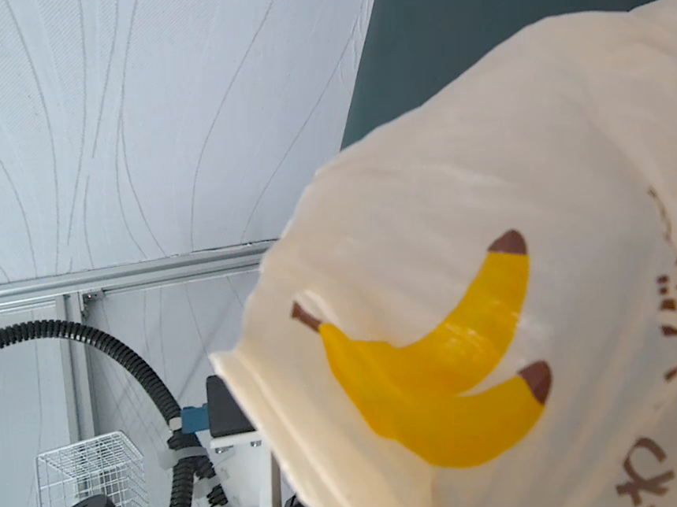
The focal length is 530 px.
The photo places the point at [98, 160] at a depth of 27.8 inches.
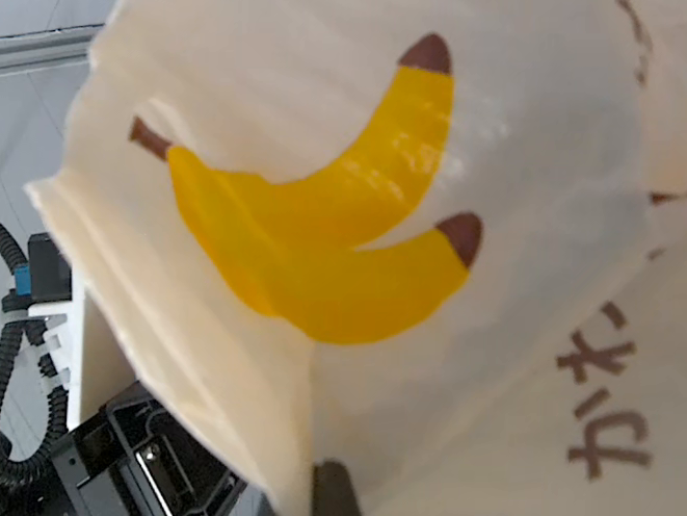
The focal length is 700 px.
The photo places the point at [117, 469] at a depth of 12.4 inches.
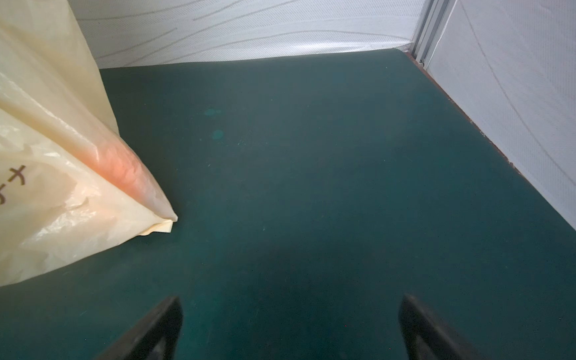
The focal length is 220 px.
The photo places the point at [309, 120] at a depth of 11.0 inches.
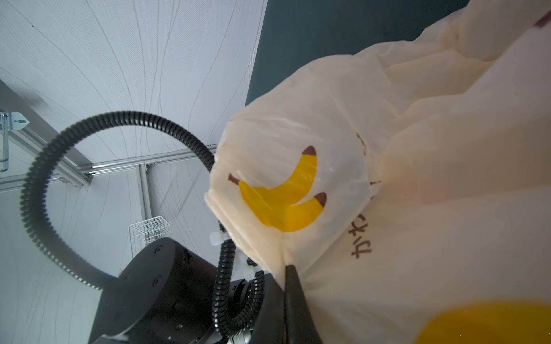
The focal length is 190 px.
The photo places the point at [181, 87] at a depth of 22.8 inches.
